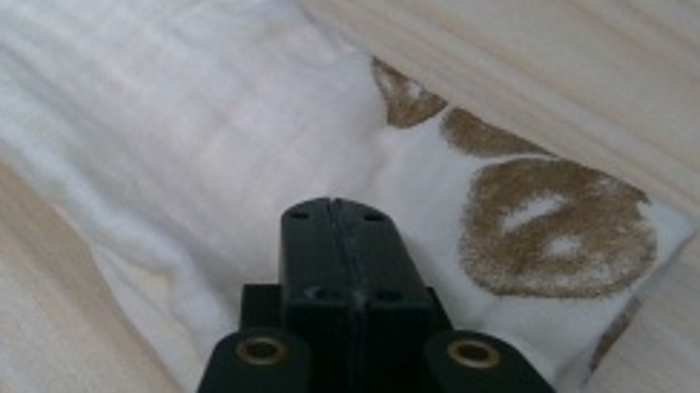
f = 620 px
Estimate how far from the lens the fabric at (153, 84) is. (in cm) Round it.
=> around 12 centimeters
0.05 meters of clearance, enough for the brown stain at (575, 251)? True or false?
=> true
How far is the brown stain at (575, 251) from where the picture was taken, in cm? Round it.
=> around 9 centimeters
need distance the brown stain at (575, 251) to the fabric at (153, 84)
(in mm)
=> around 77 millimeters
